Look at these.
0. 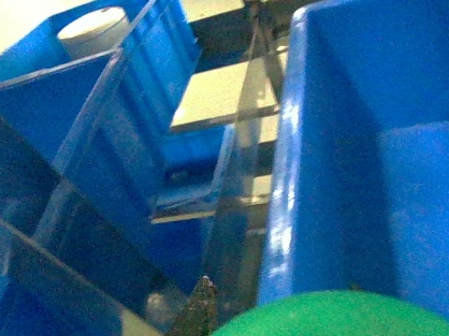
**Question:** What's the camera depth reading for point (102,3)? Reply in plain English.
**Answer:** Point (102,3) has a depth from the camera of 37.4 inches.

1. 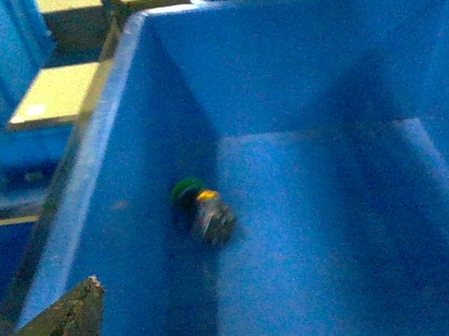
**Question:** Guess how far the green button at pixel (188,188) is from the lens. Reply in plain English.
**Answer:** The green button at pixel (188,188) lies at roughly 17.8 inches from the camera.

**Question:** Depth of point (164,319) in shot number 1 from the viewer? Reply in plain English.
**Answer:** The distance between the camera and point (164,319) in shot number 1 comes out to 14.6 inches.

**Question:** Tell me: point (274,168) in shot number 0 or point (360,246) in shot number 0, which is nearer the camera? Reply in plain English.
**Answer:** Of the two, point (274,168) in shot number 0 and point (360,246) in shot number 0, the one nearest the camera is point (274,168) in shot number 0.

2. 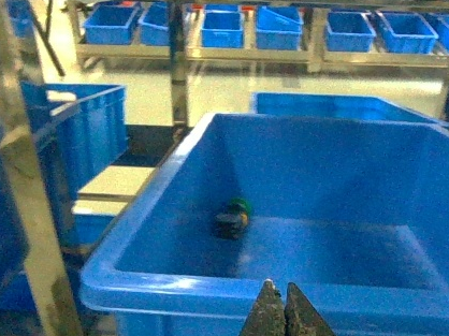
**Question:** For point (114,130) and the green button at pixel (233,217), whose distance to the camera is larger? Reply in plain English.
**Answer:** For point (114,130) versus the green button at pixel (233,217), the deeper object is point (114,130).

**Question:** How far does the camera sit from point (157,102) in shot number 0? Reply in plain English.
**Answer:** Seen from the camera, point (157,102) in shot number 0 lies at a depth of 28.5 inches.

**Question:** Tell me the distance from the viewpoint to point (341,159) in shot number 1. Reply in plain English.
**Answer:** The distance between the camera and point (341,159) in shot number 1 comes out to 20.3 inches.

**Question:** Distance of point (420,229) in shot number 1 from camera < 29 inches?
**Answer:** yes

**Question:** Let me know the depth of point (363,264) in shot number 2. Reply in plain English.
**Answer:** The estimated depth of point (363,264) in shot number 2 from the camera is 22.9 inches.

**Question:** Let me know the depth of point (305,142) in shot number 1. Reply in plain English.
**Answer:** Point (305,142) in shot number 1 is at a depth of 21.5 inches.

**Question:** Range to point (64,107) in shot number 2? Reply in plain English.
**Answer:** The range from the camera to point (64,107) in shot number 2 is 26.0 inches.

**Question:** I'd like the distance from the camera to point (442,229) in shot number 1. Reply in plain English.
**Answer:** Point (442,229) in shot number 1 has a depth from the camera of 16.5 inches.

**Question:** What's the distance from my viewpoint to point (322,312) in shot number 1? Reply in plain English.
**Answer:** The distance between the camera and point (322,312) in shot number 1 comes out to 14.4 inches.

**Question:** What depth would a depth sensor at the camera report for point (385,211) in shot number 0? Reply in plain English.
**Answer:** The scene depth at point (385,211) in shot number 0 is 17.5 inches.

